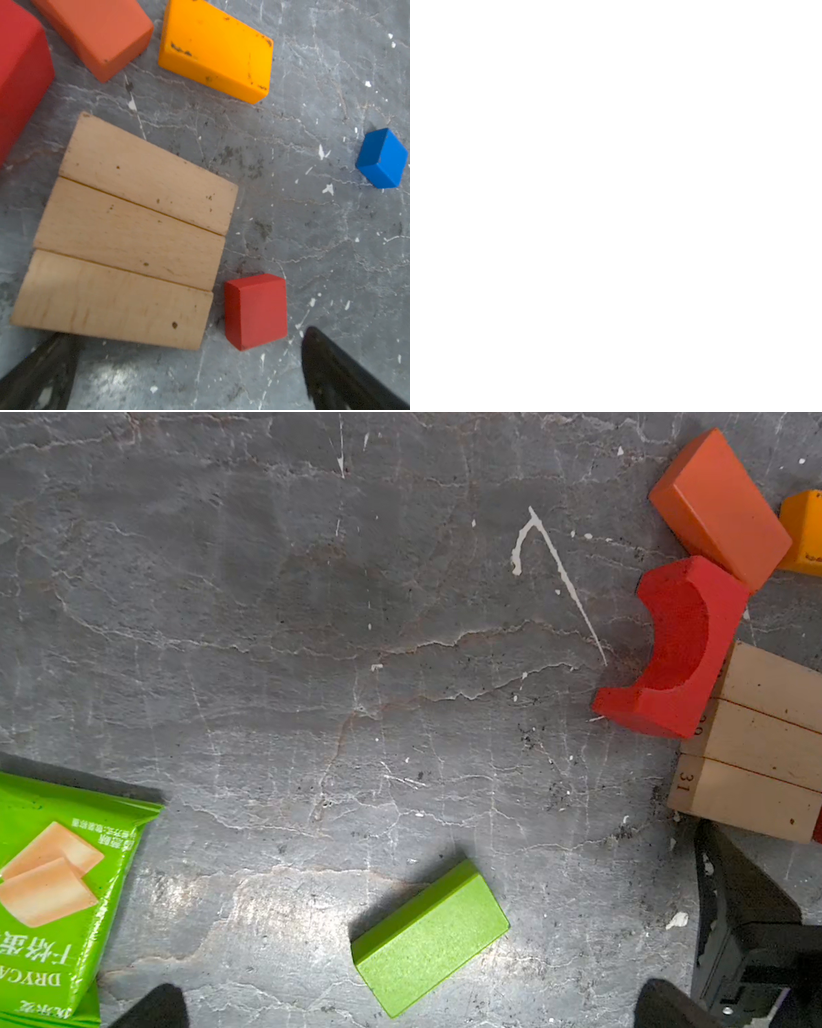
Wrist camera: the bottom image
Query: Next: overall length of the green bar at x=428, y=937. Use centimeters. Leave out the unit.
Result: 6.0
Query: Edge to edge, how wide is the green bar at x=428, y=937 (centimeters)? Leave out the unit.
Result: 3.3
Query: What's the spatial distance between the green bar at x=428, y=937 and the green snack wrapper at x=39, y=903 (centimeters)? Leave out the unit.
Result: 13.5
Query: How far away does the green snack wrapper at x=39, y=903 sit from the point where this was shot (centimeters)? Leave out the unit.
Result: 15.1
